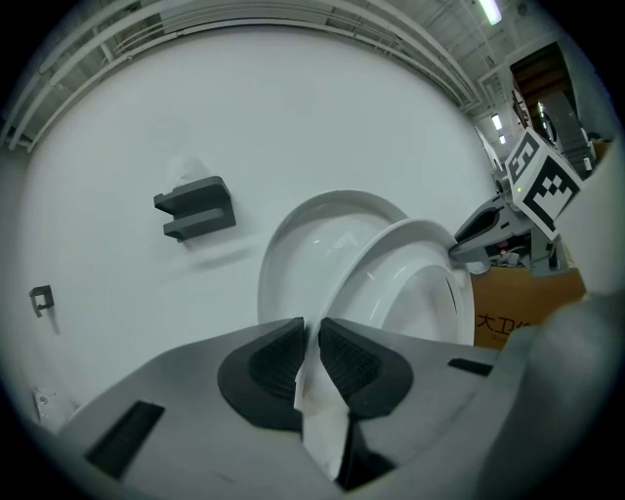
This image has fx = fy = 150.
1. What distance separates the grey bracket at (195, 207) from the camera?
0.300 m
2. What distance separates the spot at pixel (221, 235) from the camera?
0.340 m
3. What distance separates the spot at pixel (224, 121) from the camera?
0.341 m
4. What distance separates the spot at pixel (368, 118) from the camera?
0.513 m
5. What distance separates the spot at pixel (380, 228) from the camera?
0.269 m
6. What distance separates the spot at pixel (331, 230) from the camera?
0.244 m
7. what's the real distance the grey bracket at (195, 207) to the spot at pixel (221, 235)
0.096 m
